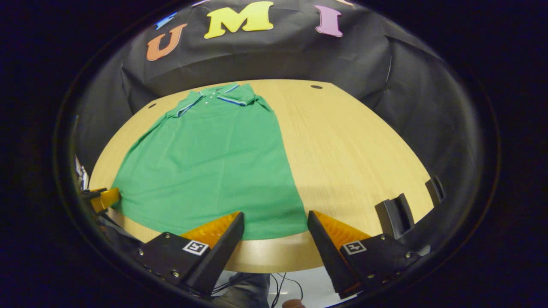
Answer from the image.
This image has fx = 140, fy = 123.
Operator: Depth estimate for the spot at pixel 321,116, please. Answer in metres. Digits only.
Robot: 0.326
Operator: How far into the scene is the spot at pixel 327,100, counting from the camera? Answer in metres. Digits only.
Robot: 0.412
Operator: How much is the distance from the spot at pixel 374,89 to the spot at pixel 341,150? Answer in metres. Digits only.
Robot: 0.796
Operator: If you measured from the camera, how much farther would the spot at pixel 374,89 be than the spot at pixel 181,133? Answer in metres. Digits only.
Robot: 0.332
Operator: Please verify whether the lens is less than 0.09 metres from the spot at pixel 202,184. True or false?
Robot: False
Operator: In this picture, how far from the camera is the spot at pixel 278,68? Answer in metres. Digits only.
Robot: 0.579
